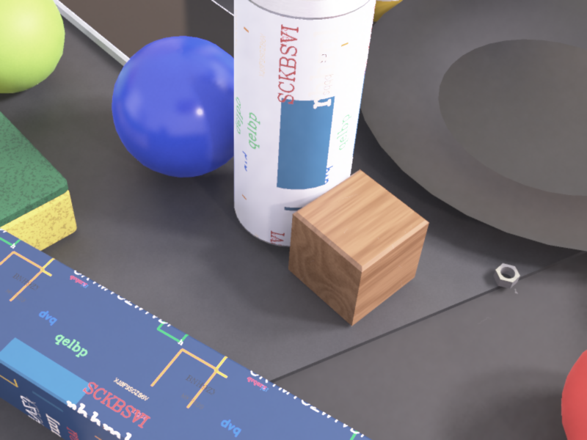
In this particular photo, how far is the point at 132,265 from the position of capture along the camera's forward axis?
1.250 ft

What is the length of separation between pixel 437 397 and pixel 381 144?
0.131 meters

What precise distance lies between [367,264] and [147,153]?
0.386 feet

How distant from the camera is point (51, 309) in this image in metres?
0.320

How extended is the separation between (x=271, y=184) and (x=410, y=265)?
0.071 metres

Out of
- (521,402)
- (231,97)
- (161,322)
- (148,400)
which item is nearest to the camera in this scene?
(148,400)

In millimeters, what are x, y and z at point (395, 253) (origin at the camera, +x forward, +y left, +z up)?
(348, -42, -14)

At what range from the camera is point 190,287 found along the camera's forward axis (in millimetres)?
375

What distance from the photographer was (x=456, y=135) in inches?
17.47

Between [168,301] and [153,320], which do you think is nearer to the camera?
[153,320]

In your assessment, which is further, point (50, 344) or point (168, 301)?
point (168, 301)

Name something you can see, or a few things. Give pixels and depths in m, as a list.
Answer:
- block (356, 246): 0.342 m
- ball (177, 106): 0.370 m

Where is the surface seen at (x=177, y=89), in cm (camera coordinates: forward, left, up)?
(37.0, 5.1, 5.8)

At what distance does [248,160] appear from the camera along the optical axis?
358 mm

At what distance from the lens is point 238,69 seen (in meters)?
0.330

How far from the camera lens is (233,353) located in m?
0.353

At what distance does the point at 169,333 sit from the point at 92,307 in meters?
0.032

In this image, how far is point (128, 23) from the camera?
0.486 m
